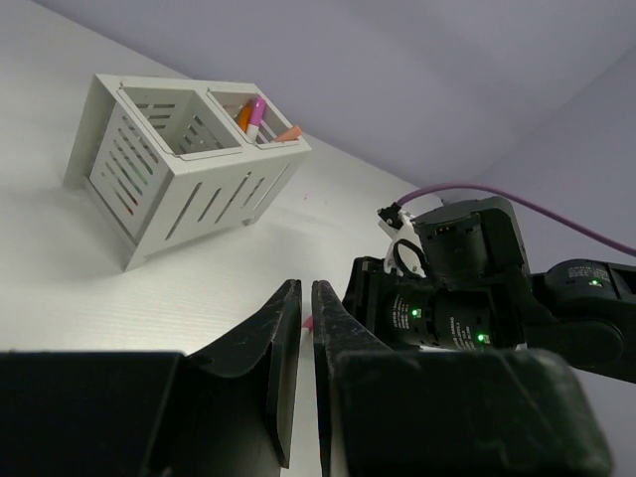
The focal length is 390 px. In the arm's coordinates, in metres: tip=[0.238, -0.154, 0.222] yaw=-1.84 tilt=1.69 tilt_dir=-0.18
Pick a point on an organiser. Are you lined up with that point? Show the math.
Organiser: pixel (164, 159)
Where the gripper would land if lowered vertically: (135, 455)
Offset right in the picture ≈ -0.070 m, ignoring height (the point only appears right of the landing spot because of the viewpoint)
Offset up in the picture ≈ 0.151 m
Picture right, in the arm's axes = (cos(yaw), sin(yaw)) = (cos(-1.84), sin(-1.84)) = (-0.266, -0.964)
Picture up, in the arm's axes = (-sin(yaw), cos(yaw)) = (0.964, -0.266)
Move = offset right · picture right + offset up · picture up = -0.070 · (-0.266, -0.964) + 0.151 · (0.964, -0.266) = (0.164, 0.027) m
Goal = tip + move = (0.238, -0.154) + (0.164, 0.027) = (0.402, -0.127) m
Length of the move = √(0.164² + 0.027²) = 0.166 m
Lined up (within 0.02 m)? 0.166 ≥ 0.02, so no
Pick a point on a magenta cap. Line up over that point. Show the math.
Magenta cap: pixel (259, 103)
Where the gripper would land if lowered vertically: (135, 455)
Offset right in the picture ≈ -0.014 m, ignoring height (the point only appears right of the landing spot because of the viewpoint)
Offset up in the picture ≈ 0.316 m
Picture right, in the arm's axes = (cos(yaw), sin(yaw)) = (cos(-1.84), sin(-1.84)) = (-0.266, -0.964)
Picture up, in the arm's axes = (-sin(yaw), cos(yaw)) = (0.964, -0.266)
Move = offset right · picture right + offset up · picture up = -0.014 · (-0.266, -0.964) + 0.316 · (0.964, -0.266) = (0.308, -0.071) m
Goal = tip + move = (0.238, -0.154) + (0.308, -0.071) = (0.546, -0.225) m
Length of the move = √(0.308² + (-0.071)²) = 0.316 m
Lined up to begin with (within 0.02 m)? 0.316 ≥ 0.02, so no
